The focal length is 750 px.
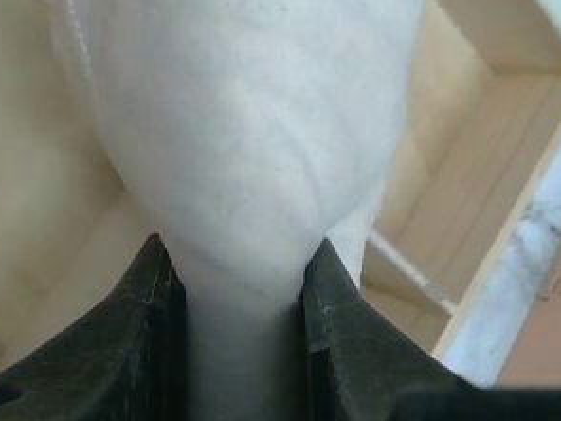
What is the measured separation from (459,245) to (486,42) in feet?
0.28

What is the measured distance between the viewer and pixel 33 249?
226 millimetres

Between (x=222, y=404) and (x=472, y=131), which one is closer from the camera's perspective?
(x=222, y=404)

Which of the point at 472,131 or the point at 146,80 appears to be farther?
the point at 472,131

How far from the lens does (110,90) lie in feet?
0.36

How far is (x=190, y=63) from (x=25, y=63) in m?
0.13

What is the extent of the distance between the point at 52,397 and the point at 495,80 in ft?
0.91

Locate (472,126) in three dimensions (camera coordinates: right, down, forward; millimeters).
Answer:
(80, -36, 309)

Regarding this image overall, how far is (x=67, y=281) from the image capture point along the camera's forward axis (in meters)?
0.23

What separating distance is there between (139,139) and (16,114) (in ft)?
0.41

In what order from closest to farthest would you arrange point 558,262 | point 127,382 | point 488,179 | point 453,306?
point 127,382
point 453,306
point 488,179
point 558,262

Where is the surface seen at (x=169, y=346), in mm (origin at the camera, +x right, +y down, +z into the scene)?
(-16, 20, 111)

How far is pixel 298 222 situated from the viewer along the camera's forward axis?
11.1 cm

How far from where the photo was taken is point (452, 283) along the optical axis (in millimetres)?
271

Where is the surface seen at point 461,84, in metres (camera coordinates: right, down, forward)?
(0.076, -0.053, 0.308)

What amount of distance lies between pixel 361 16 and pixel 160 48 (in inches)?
1.29

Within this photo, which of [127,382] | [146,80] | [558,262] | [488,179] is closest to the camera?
[127,382]

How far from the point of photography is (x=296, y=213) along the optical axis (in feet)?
0.36

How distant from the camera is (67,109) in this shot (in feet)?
0.74

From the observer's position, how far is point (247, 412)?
0.11m

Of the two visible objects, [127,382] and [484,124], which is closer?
[127,382]

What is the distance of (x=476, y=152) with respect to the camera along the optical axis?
0.30 metres

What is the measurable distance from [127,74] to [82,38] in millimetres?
16
